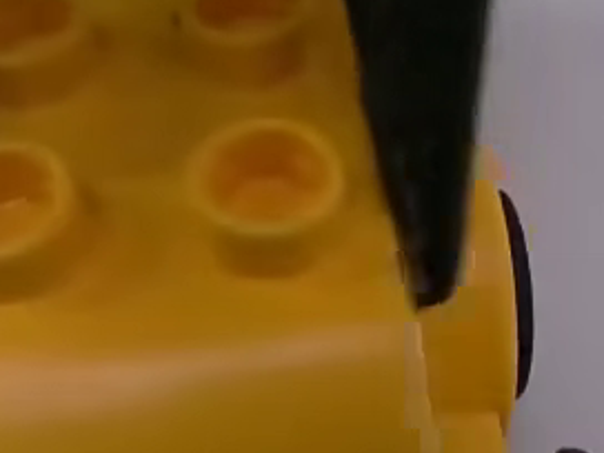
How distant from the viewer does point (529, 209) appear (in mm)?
132

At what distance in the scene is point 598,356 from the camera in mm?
118

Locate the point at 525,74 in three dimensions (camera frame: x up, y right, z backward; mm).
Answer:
(26, 38, -148)

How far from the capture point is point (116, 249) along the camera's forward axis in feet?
0.181

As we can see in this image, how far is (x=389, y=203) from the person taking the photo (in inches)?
2.28

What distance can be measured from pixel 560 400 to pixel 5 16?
0.274 feet

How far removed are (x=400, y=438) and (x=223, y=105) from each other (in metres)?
0.026

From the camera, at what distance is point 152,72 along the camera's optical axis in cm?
6.4

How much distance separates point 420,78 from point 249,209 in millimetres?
14

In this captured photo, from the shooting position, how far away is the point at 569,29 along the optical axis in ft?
0.505

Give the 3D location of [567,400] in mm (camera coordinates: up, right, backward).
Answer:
(-22, 34, -114)

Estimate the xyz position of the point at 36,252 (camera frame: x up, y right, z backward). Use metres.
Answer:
(-0.002, -0.016, -0.052)

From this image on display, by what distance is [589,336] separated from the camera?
0.120 metres

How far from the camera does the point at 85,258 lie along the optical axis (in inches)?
2.16

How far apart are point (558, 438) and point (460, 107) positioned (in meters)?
0.069

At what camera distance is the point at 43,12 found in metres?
0.067
